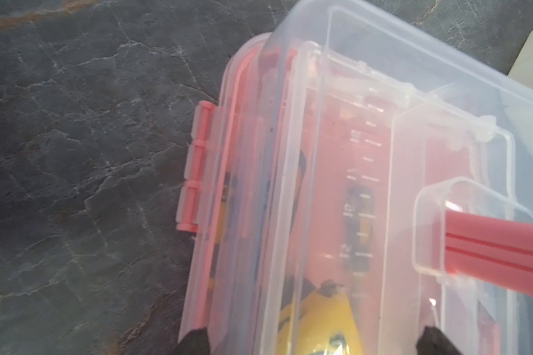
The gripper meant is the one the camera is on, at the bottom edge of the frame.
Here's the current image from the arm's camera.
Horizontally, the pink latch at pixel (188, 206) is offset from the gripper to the left.
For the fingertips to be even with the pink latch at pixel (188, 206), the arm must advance 8 cm.
